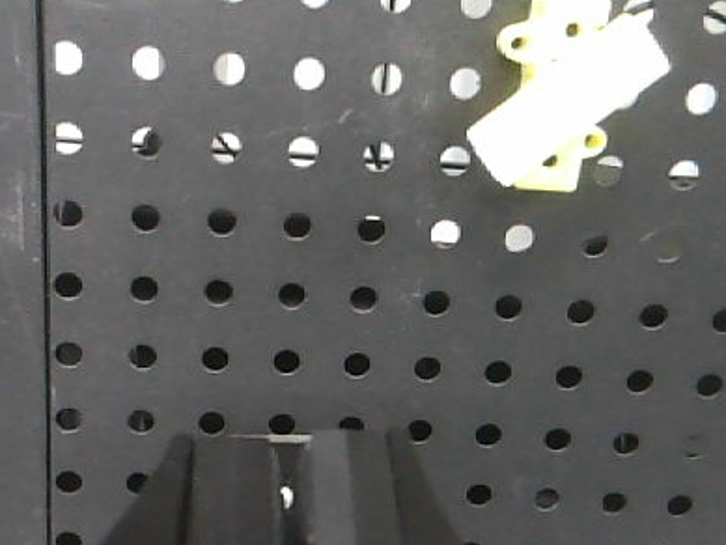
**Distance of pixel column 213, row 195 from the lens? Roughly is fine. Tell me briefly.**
I'd estimate 18 centimetres.

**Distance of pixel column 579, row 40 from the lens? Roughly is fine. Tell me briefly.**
I'd estimate 17 centimetres.

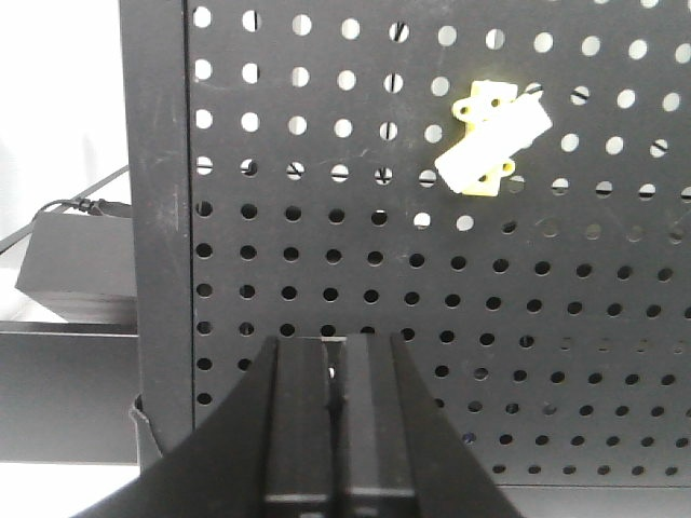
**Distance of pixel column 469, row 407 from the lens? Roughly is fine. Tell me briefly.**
I'd estimate 22 centimetres.

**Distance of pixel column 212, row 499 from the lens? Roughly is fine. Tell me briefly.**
I'd estimate 6 centimetres.

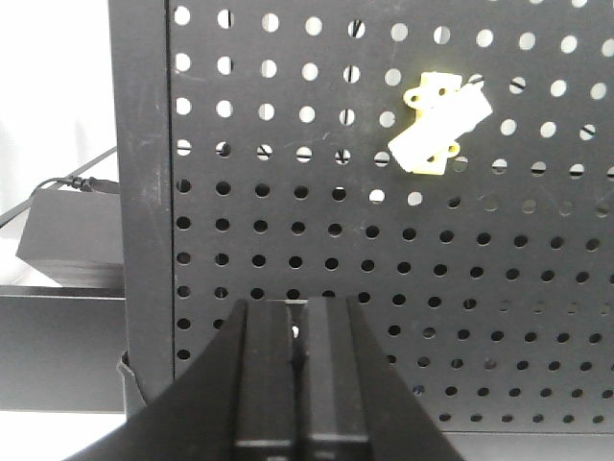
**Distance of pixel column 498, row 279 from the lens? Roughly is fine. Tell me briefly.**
I'd estimate 20 centimetres.

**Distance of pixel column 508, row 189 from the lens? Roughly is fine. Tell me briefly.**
I'd estimate 19 centimetres.

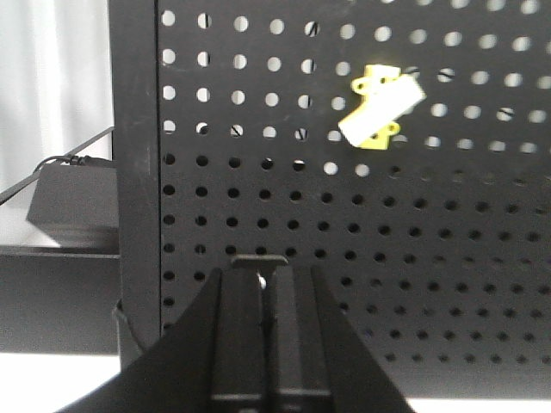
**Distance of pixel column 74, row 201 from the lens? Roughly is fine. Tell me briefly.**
I'd estimate 26 centimetres.

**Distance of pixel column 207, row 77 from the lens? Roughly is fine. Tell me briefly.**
I'd estimate 19 centimetres.

